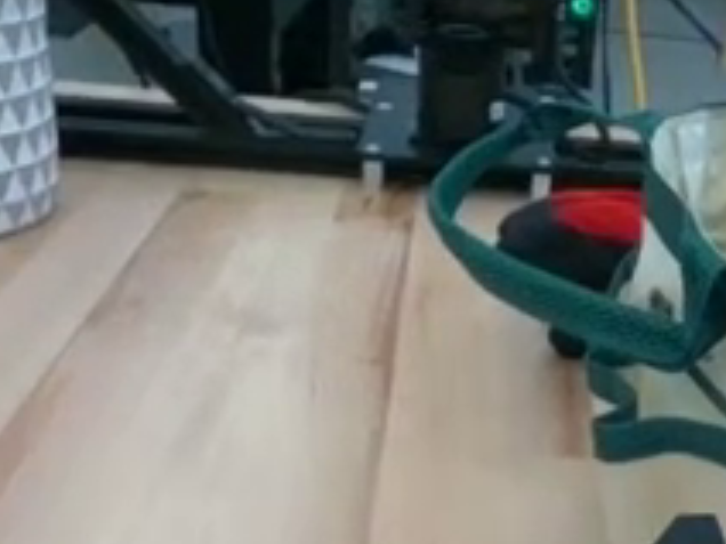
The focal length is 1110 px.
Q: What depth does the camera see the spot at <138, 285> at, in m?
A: 0.580 m
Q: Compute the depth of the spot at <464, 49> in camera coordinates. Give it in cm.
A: 70.6 cm
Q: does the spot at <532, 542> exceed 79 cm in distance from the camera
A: no
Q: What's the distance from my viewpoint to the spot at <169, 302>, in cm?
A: 56.0 cm
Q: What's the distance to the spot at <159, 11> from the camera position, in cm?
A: 123.8 cm
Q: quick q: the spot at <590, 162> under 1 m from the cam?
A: yes
